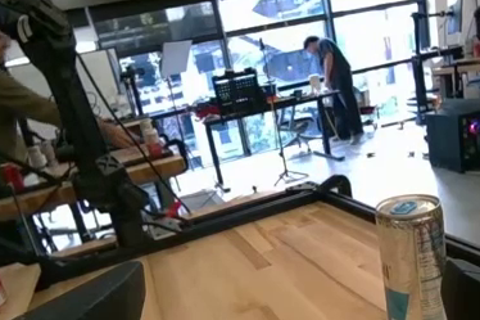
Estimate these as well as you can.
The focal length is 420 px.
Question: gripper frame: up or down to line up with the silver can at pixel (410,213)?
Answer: Go down.

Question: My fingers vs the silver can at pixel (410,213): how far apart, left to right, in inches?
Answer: Something like 4.1 inches to the right.

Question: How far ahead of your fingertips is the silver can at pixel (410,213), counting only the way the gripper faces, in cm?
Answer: Close to 20.9 centimetres.

